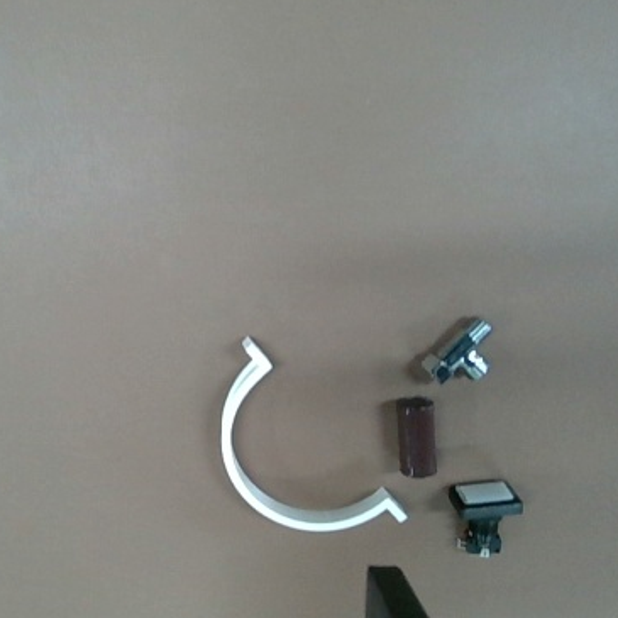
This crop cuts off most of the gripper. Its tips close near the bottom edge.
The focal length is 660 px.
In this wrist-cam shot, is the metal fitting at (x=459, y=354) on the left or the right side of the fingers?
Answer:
Right, that's it.
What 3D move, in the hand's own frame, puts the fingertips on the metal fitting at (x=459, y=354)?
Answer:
Go 20.2 centimetres to the right, 3.1 centimetres up and 35.2 centimetres forward.
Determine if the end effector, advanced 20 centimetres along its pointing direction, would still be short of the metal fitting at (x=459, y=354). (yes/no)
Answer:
Yes.
